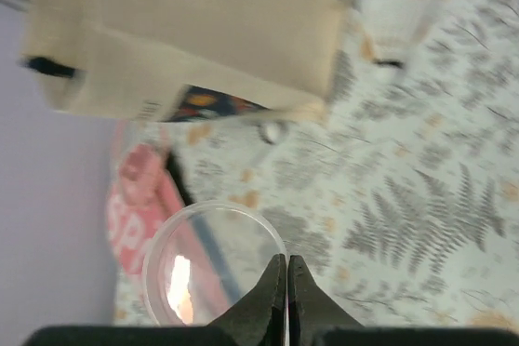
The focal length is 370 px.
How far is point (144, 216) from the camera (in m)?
0.695
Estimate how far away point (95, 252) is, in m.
0.801
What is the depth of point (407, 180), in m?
0.353
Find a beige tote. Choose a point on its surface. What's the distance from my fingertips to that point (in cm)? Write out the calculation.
Where the fingertips would meet: pixel (285, 266), depth ~ 14.9 cm
Beige tote: pixel (147, 56), depth ~ 30.9 cm
Forward = object depth - fingertip depth = 30.9 - 14.9 = 16.0 cm
Right of the fingertips ~ -12.0 cm
Down from the fingertips ~ -15.8 cm
Distance = sqrt(forward**2 + right**2 + down**2) = sqrt(16.0**2 + (-12.0)**2 + (-15.8)**2) = 25.5 cm
